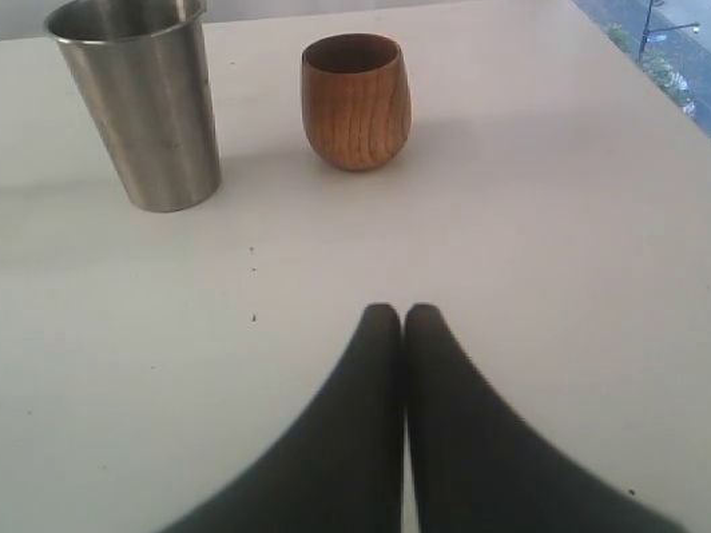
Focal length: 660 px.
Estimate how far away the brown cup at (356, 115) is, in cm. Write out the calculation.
Real size ≈ 9.5 cm
Edges: (353, 34), (359, 170)
Size in pixels = sqrt((359 - 353)^2 + (170 - 34)^2) = 136 px
Distance = focal length * real size / size in pixels = 660 * 9.5 / 136 = 46.1 cm
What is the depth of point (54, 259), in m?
0.412
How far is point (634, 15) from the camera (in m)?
2.212
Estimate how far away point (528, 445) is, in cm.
7.4
